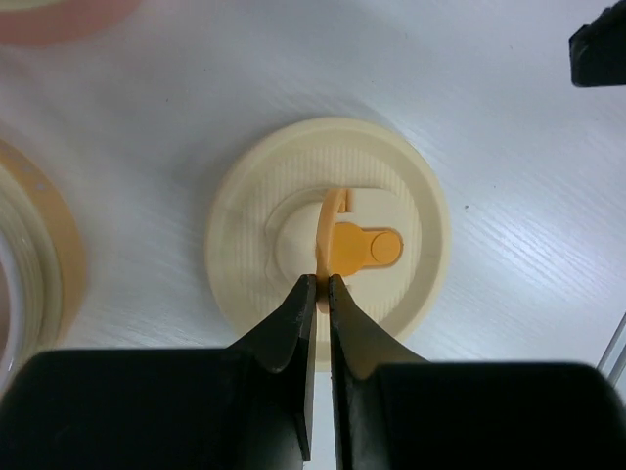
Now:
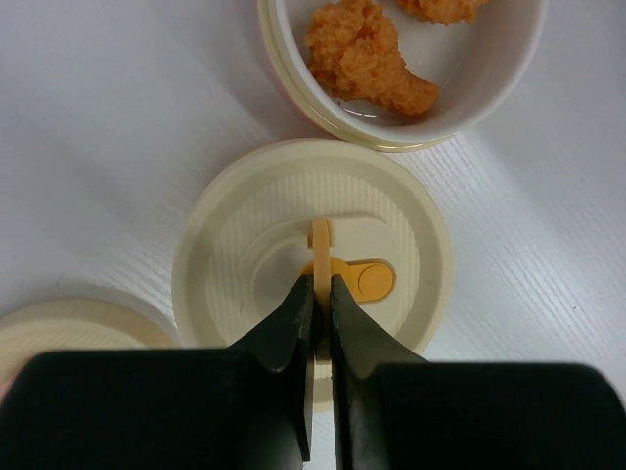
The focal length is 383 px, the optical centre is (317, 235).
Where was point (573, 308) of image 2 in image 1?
[464, 208]
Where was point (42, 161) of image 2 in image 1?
out of view
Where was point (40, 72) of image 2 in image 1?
out of view
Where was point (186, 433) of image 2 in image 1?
on the gripper
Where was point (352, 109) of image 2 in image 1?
out of view
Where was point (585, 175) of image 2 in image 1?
[405, 32]
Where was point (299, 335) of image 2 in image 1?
on the gripper
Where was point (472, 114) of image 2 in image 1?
out of view
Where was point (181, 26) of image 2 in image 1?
out of view
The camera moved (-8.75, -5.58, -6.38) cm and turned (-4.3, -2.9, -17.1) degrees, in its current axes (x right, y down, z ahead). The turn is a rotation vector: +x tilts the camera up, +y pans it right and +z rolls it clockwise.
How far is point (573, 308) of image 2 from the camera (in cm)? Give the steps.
In image 1: (464, 208)
Lens distortion: small
Without the rotation = (464, 208) rotated by (4.3, 2.9, 17.1) degrees = (493, 227)
Parallax in y = 227 - 308 = -81 px
Pixels from centre = 227 - 235 = -8 px
Depth = (focal length × move down - pixels from centre × move ahead) / parallax = (383 × (-5.58) - (-8) × (-6.38)) / (-81) = (-2137.14 - 51.04) / (-81) = -2188.18 / (-81) = 27.0 cm
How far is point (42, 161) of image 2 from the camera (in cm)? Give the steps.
In image 1: out of view, so can't triangulate
Depth by eye ≈ 17.7 cm
